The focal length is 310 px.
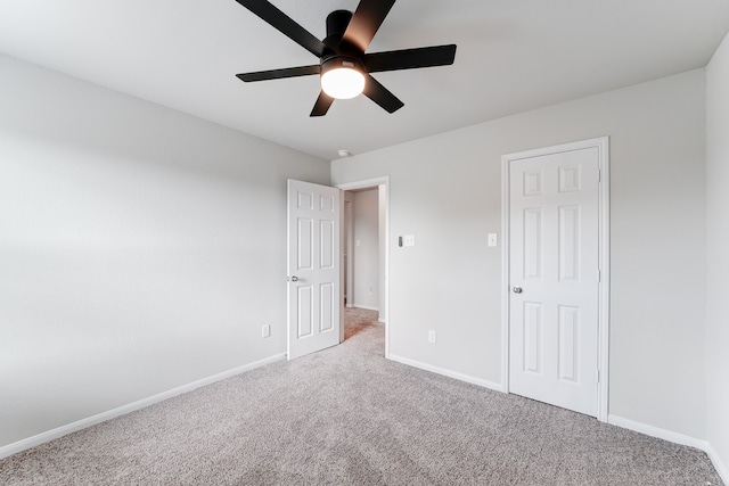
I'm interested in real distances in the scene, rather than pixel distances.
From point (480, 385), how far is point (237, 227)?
2.69m

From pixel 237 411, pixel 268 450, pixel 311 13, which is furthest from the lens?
pixel 237 411

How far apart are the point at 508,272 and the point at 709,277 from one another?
114cm

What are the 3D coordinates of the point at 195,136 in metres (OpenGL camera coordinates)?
(-1.47, 0.93, -2.70)

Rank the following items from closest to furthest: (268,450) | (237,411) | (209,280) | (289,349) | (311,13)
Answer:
(311,13) < (268,450) < (237,411) < (209,280) < (289,349)

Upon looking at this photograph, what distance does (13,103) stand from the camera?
73.2 inches

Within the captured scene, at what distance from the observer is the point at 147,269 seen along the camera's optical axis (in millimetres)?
2404

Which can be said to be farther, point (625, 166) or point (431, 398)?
point (431, 398)

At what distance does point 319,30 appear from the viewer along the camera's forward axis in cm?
163

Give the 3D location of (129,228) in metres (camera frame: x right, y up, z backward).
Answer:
(-1.75, 0.11, -2.31)

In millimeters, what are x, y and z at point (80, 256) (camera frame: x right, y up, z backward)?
(-1926, -93, -2100)

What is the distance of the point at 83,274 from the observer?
83.1 inches

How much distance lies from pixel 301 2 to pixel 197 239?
80.0 inches

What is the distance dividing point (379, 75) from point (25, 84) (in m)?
2.18

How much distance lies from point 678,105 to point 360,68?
2.09m

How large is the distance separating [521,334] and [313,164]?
2.85 meters

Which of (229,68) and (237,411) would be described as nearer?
(229,68)

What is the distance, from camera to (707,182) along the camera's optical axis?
188cm

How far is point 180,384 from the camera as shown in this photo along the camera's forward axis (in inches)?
102

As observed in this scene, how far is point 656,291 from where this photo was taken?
6.68ft

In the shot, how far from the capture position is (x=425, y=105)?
246cm

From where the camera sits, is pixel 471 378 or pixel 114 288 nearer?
pixel 114 288

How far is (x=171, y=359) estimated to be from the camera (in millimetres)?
2541
